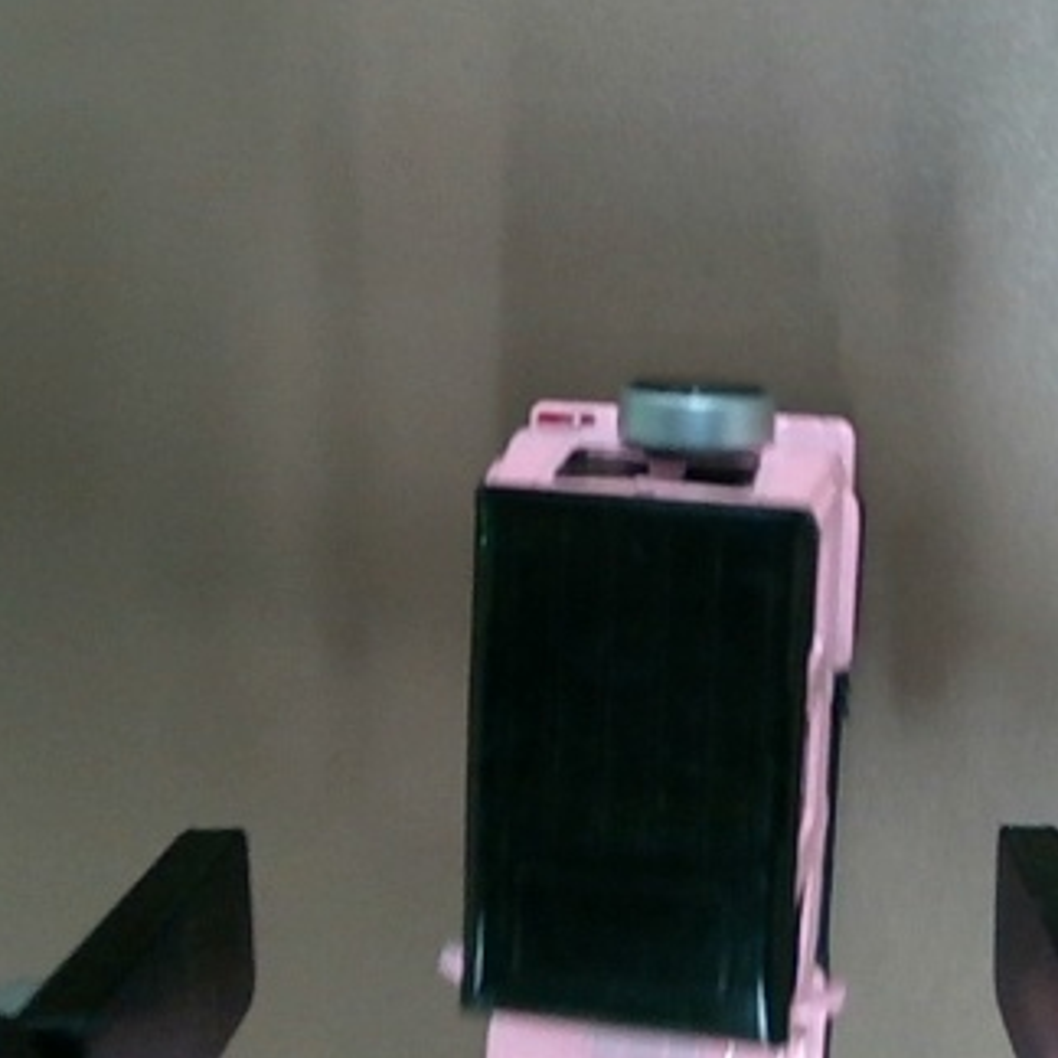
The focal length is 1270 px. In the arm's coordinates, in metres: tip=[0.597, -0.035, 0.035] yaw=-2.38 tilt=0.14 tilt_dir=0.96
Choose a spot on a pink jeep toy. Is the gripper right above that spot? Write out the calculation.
Pink jeep toy: pixel (648, 801)
Going straight down, the gripper lands at: (626, 851)
Offset right in the picture ≈ 0.007 m
Offset up in the picture ≈ 0.016 m
Picture right, in the arm's axes = (cos(yaw), sin(yaw)) = (cos(-2.38), sin(-2.38)) = (-0.724, -0.690)
Picture up, in the arm's axes = (-sin(yaw), cos(yaw)) = (0.690, -0.724)
Move = offset right · picture right + offset up · picture up = 0.007 · (-0.724, -0.690) + 0.016 · (0.690, -0.724) = (0.006, -0.016) m
Target = tip + move = (0.597, -0.035) + (0.006, -0.016) = (0.603, -0.051) m
Length of the move = √(0.006² + (-0.016)²) = 0.017 m
Lined up (within 0.02 m)? 0.017 < 0.02, so yes
